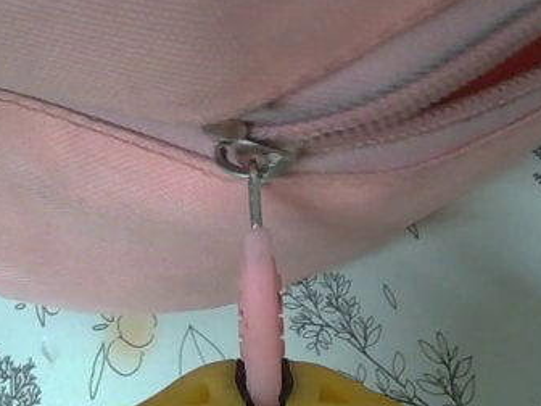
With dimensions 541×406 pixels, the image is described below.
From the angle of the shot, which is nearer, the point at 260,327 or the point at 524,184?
the point at 260,327

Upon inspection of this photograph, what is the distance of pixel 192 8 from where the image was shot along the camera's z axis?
0.09 metres

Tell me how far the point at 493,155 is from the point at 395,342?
0.05 meters

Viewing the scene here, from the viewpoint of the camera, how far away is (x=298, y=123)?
0.375ft

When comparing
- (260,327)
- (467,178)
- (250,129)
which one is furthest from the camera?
(467,178)

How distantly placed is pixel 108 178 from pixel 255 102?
31 mm

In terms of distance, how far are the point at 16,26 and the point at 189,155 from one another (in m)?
0.04

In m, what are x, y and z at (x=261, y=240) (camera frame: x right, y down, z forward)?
(-0.001, 0.006, 0.097)

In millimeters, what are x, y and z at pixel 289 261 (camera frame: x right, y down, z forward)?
(4, 13, 138)

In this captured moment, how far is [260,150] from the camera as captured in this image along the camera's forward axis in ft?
0.37

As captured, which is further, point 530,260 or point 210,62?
point 530,260

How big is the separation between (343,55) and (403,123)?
0.02 metres

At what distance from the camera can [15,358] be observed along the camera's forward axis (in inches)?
6.40

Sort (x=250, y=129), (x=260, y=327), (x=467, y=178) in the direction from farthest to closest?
(x=467, y=178), (x=250, y=129), (x=260, y=327)

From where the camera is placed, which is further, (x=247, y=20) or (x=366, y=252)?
(x=366, y=252)

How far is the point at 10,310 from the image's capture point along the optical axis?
0.17 metres

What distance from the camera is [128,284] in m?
0.14

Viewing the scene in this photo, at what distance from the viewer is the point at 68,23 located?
0.301ft

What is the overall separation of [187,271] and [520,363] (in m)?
0.07

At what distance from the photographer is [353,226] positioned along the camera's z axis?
0.14 m

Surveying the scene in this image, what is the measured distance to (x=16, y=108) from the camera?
4.39 inches

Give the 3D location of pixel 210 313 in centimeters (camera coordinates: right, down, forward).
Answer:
(-1.5, 2.6, 15.4)
